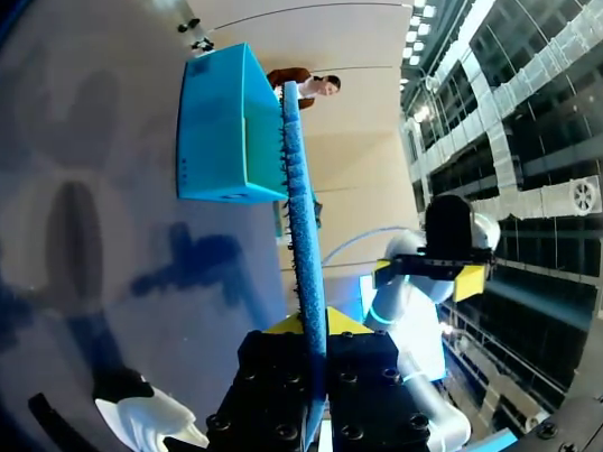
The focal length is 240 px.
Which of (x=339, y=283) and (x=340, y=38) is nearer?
(x=340, y=38)

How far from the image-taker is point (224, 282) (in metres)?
0.541

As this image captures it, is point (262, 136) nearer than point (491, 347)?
Yes

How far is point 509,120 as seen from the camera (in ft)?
9.482

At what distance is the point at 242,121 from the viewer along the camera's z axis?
361 mm

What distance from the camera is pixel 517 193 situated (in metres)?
3.025

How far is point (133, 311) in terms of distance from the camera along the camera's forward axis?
0.827 feet

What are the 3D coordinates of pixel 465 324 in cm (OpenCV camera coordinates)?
(434.0, 273.2, 485.5)

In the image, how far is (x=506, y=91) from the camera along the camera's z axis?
8.444 ft

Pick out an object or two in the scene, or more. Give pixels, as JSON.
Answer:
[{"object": "shoe", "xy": [149, 420]}, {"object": "insole", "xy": [303, 280]}]

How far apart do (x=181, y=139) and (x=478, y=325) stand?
661.0 centimetres

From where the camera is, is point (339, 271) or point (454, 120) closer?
point (339, 271)

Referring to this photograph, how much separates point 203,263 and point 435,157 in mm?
6877

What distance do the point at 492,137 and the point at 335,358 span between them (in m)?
5.344

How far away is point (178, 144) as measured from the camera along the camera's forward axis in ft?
1.264

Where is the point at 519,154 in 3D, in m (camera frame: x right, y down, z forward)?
(4.174, -1.361, 2.954)

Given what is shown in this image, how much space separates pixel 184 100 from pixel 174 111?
34 mm

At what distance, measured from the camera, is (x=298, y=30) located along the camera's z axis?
5.033ft
